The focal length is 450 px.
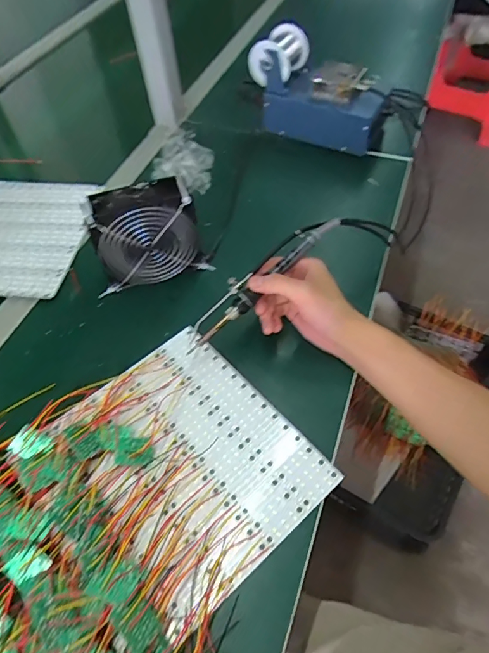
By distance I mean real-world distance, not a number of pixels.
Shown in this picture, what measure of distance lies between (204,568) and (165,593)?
36mm

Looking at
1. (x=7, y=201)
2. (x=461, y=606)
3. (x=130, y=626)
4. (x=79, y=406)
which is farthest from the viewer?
(x=461, y=606)

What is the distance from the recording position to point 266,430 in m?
0.447

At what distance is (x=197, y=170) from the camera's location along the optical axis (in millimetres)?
688

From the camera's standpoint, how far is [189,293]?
1.897 feet

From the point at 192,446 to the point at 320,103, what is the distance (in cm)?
54.5

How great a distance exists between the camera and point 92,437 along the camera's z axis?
429 millimetres

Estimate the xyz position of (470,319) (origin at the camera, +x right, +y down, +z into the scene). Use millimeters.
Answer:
(674, -22, 1331)

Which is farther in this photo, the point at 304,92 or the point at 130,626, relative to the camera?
the point at 304,92

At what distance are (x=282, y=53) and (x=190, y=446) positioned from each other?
1.867 ft

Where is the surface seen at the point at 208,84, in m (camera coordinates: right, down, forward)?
(-0.086, -0.581, 1.071)

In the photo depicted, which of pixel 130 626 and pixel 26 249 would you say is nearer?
pixel 130 626

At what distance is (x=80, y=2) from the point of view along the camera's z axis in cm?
152.9

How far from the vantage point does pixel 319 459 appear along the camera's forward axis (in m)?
0.426

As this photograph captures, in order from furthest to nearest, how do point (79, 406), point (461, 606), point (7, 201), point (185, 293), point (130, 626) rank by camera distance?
point (461, 606) > point (7, 201) > point (185, 293) > point (79, 406) > point (130, 626)

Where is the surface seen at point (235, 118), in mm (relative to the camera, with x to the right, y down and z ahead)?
(-16, -373, 800)

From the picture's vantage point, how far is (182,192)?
48.7 cm

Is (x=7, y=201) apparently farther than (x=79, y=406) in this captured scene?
Yes

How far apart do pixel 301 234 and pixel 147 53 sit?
44.0 cm

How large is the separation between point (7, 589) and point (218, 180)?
55.1 centimetres

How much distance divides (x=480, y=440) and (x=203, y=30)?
5.388ft

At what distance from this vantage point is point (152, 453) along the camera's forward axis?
0.437 meters

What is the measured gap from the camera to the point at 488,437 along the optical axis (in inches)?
15.45
